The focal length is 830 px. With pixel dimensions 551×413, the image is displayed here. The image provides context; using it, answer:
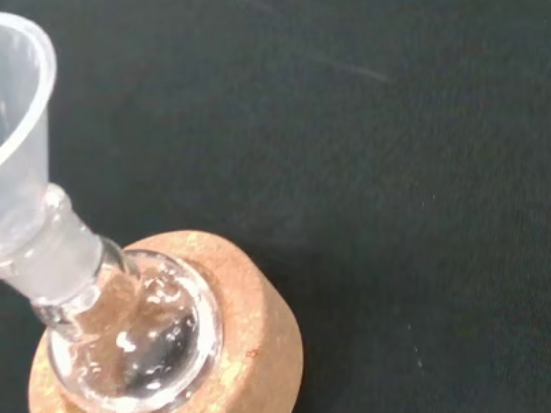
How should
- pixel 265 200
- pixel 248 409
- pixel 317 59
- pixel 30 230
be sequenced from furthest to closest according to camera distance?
pixel 317 59
pixel 265 200
pixel 248 409
pixel 30 230

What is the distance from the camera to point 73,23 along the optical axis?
1.421 feet

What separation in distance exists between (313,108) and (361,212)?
58mm

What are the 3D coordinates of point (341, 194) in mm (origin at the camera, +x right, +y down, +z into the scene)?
(23, -4, 295)

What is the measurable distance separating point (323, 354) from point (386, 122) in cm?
9.4

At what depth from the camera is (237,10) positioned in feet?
1.260

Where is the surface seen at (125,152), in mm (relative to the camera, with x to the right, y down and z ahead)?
(-63, -23, 357)

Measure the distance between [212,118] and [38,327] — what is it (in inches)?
4.19

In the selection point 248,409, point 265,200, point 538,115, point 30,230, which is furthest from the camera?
point 265,200

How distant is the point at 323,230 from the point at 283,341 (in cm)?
5.2

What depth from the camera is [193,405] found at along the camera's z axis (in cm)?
23.1

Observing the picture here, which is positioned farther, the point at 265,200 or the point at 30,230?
the point at 265,200

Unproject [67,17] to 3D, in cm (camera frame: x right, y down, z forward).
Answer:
(-10.7, -9.8, 43.8)

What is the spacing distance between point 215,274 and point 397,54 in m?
0.125

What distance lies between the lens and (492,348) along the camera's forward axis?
238 millimetres

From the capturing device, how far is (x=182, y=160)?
1.112 ft

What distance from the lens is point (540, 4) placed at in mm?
309

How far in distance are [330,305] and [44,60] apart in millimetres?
128

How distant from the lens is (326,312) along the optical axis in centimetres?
26.9

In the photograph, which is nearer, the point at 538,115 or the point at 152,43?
the point at 538,115

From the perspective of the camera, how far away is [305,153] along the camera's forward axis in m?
0.314

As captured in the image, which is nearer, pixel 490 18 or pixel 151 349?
pixel 151 349

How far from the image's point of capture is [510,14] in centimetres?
31.3
